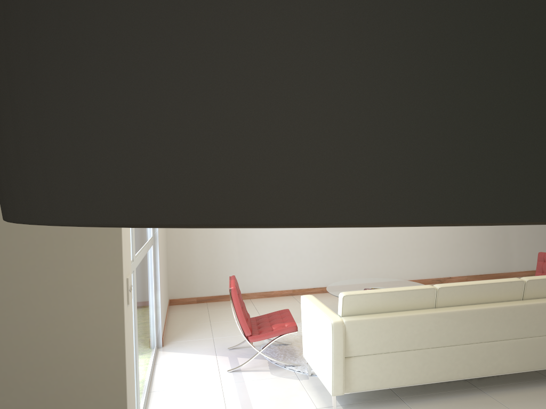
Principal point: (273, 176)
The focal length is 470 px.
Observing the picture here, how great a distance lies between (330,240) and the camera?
7.96 metres

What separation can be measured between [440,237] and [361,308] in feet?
17.1

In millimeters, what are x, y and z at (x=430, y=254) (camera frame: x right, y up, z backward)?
(2753, -1363, -8276)

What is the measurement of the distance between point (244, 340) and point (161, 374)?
3.99 ft

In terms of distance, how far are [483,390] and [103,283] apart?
3.49 metres

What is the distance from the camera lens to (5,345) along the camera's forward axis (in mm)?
1703

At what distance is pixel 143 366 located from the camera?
389 cm

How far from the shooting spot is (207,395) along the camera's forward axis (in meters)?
4.03

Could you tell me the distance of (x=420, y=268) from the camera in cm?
823

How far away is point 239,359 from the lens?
16.0 feet

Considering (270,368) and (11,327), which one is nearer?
(11,327)

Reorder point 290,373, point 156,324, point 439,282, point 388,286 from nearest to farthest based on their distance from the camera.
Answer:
point 290,373
point 156,324
point 388,286
point 439,282

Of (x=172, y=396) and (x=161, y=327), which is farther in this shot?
(x=161, y=327)

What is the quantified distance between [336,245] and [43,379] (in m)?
6.55

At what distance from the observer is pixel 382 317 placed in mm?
3565

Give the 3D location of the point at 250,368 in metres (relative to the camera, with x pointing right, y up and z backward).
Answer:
(-0.22, -1.88, -4.63)

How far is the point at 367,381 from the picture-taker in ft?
11.9

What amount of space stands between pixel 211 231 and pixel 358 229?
8.15 ft

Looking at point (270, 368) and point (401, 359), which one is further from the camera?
point (270, 368)

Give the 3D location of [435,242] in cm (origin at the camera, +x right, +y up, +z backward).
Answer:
(285, -115, -830)

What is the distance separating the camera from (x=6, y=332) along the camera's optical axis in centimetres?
171

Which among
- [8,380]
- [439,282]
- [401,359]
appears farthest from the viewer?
[439,282]

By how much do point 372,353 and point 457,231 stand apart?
5427 millimetres
